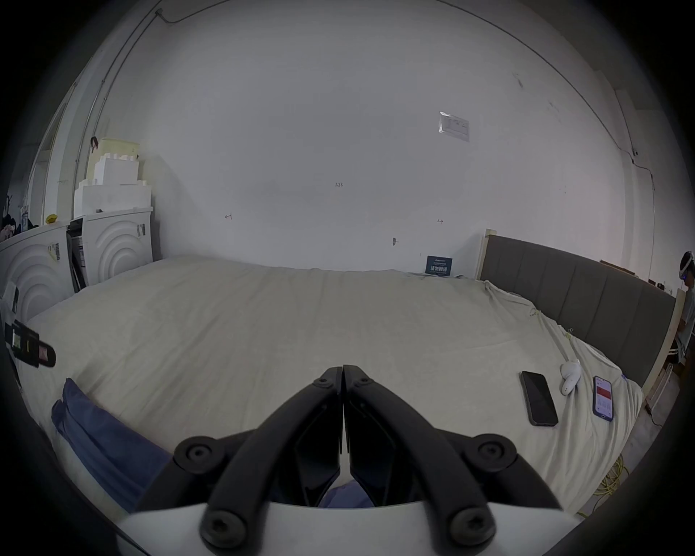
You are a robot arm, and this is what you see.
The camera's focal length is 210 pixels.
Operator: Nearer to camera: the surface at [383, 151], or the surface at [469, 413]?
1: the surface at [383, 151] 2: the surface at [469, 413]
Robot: 2
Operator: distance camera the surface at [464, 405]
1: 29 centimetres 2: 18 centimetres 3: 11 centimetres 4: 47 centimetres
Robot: 1
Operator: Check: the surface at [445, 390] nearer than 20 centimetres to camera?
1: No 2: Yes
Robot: 1
